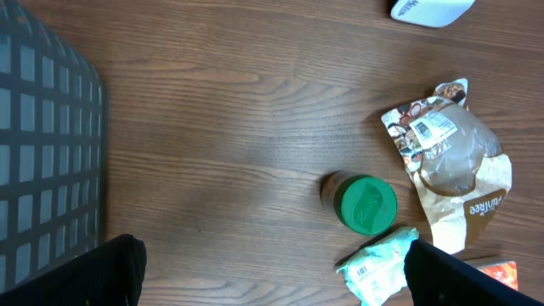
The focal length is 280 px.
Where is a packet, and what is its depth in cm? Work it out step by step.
Pixel: (457, 166)
Edges: (428, 98), (483, 229)
Apparent size = √((483 - 428)² + (229 - 98)²) = 142 px
Actual size ≈ 18.5 cm
Distance from the camera = focal length · actual size / apparent size = 280 · 18.5 / 142 = 36.5 cm
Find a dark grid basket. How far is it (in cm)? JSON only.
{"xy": [53, 96], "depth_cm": 22.1}
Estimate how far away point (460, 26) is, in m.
0.396
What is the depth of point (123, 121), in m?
0.358
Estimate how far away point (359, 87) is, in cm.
38.5
